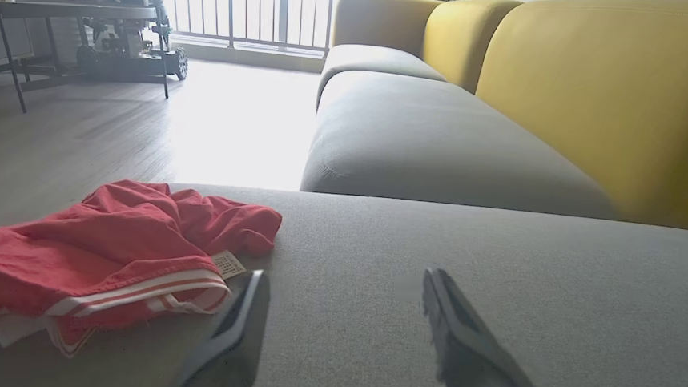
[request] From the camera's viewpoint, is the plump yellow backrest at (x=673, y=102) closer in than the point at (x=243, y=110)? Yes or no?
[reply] yes
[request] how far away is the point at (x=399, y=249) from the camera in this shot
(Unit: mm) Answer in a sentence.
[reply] It's roughly 369 millimetres from the lens.
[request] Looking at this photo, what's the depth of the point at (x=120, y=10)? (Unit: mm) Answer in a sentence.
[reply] I'd estimate 2124 millimetres.
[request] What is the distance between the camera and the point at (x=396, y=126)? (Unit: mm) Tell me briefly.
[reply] 863 millimetres from the camera.
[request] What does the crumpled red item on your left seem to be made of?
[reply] Fabric.
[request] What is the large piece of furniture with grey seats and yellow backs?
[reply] A sofa.
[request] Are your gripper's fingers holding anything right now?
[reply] No, nothing.
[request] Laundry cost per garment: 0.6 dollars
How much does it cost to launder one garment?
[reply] It costs 0.6 dollars per garment.
